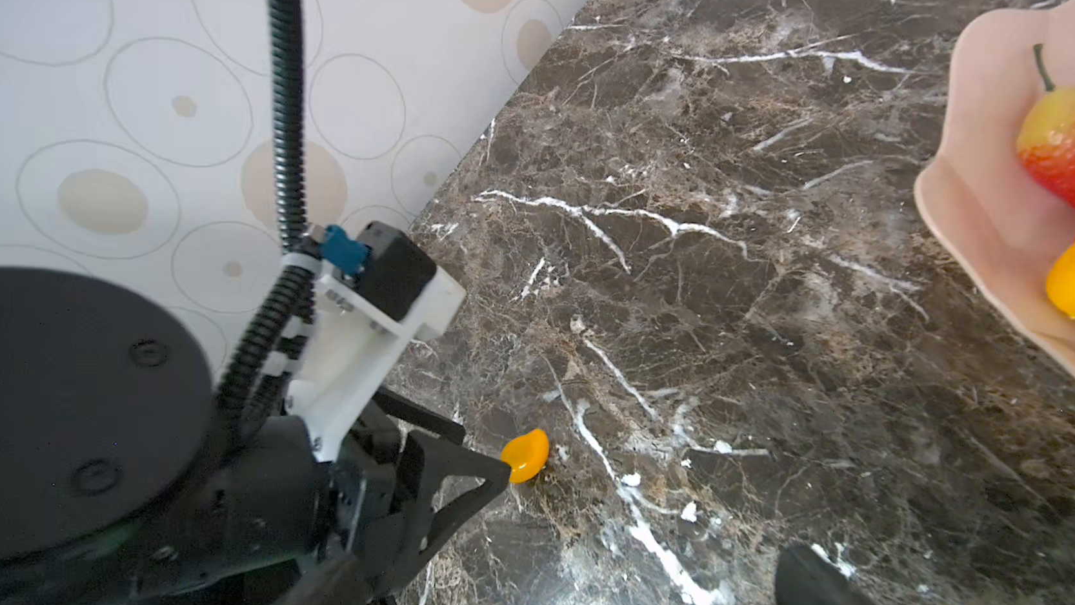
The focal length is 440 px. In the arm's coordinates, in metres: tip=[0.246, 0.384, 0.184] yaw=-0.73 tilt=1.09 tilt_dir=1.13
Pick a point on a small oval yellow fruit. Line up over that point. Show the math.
Small oval yellow fruit: pixel (526, 452)
Going straight down, the gripper lands at: (728, 591)
Offset right in the image ≈ -0.114 m
Offset up in the image ≈ 0.078 m
Image right, in the arm's axes = (cos(yaw), sin(yaw)) = (cos(-0.73), sin(-0.73)) = (0.745, -0.667)
Image up, in the arm's axes = (-sin(yaw), cos(yaw)) = (0.667, 0.745)
Move = offset right × image right + offset up × image up = -0.114 × (0.745, -0.667) + 0.078 × (0.667, 0.745) = (-0.033, 0.134) m
Goal = tip + move = (0.246, 0.384) + (-0.033, 0.134) = (0.213, 0.518) m
Distance to move = √((-0.033)² + 0.134²) = 0.138 m
Lined up to begin with (within 0.02 m)? 0.138 ≥ 0.02, so no
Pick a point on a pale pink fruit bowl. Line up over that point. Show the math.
Pale pink fruit bowl: pixel (999, 221)
Going straight down, the gripper lands at: (728, 591)
Offset right in the image ≈ 0.159 m
Offset up in the image ≈ 0.137 m
Image right, in the arm's axes = (cos(yaw), sin(yaw)) = (cos(-0.73), sin(-0.73)) = (0.745, -0.667)
Image up, in the arm's axes = (-sin(yaw), cos(yaw)) = (0.667, 0.745)
Move = offset right × image right + offset up × image up = 0.159 × (0.745, -0.667) + 0.137 × (0.667, 0.745) = (0.210, -0.004) m
Goal = tip + move = (0.246, 0.384) + (0.210, -0.004) = (0.456, 0.380) m
Distance to move = √(0.210² + (-0.004)²) = 0.210 m
Lined up to begin with (within 0.02 m)? 0.210 ≥ 0.02, so no
